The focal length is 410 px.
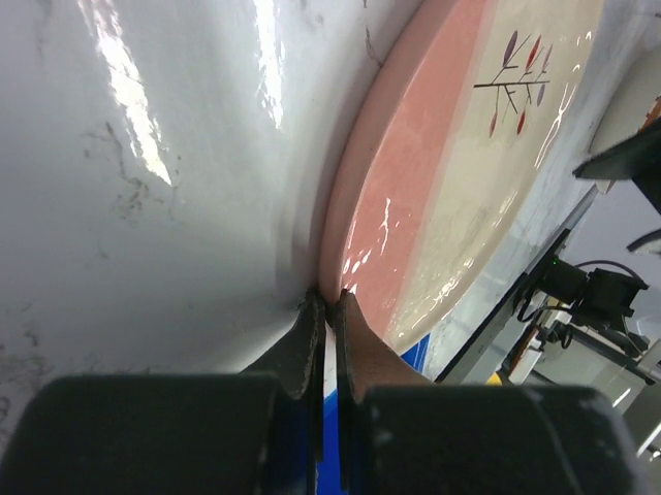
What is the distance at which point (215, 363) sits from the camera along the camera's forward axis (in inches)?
4.91

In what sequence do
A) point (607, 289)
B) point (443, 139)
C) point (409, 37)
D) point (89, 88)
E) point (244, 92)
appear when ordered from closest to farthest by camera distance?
point (89, 88) → point (244, 92) → point (409, 37) → point (443, 139) → point (607, 289)

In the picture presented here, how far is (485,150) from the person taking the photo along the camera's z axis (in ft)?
0.652

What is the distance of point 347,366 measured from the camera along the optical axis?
79 mm

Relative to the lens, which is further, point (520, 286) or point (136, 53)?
point (520, 286)

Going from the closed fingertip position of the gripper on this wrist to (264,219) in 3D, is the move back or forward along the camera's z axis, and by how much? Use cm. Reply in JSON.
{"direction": "back", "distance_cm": 4.0}

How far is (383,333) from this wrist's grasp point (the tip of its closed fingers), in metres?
0.072

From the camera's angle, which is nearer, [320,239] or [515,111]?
[320,239]

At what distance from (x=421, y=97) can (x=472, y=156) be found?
0.070m

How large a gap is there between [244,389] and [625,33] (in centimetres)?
42.5

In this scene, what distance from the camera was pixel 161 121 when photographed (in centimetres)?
7.4

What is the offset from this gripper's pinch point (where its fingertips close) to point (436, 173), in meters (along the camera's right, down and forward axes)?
(0.043, -0.050, 0.019)

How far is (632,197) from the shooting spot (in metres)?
0.821

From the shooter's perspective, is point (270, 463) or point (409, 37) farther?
point (409, 37)

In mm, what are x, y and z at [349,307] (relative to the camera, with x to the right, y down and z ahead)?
(4, 18, 121)

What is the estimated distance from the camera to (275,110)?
0.307 feet

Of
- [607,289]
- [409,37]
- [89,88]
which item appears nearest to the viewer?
[89,88]

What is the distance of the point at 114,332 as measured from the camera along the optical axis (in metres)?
0.090

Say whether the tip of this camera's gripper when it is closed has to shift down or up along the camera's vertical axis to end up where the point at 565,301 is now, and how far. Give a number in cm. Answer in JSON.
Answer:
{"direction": "down", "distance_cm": 6.5}

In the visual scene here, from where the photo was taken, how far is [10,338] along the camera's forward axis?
2.88 inches

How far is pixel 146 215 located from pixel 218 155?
2.0cm

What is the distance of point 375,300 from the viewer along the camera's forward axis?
18.2cm

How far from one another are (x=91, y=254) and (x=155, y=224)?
1.3cm

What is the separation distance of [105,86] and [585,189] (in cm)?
75.1

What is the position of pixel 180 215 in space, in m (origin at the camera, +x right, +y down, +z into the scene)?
(-0.034, -0.007, 0.088)

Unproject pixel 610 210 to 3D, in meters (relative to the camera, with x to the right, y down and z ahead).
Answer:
(0.593, -0.083, 0.866)

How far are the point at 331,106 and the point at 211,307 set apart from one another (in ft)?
0.207
